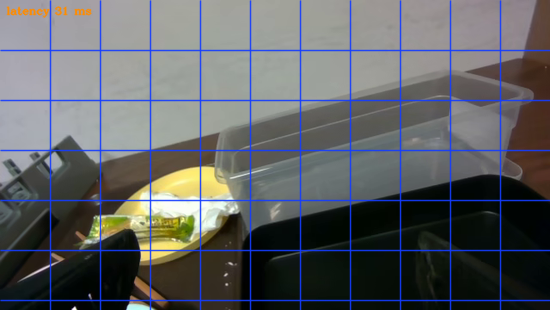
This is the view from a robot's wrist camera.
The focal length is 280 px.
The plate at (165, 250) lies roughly 11.6 inches from the fingertips.
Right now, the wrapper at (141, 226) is 12.1 inches from the gripper tips.
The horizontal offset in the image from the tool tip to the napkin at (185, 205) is 4.8 inches left.
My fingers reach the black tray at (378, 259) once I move 4.0 inches right, 5.2 inches down and 5.1 inches forward.
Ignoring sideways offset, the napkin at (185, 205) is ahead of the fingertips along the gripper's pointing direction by 9.9 inches.
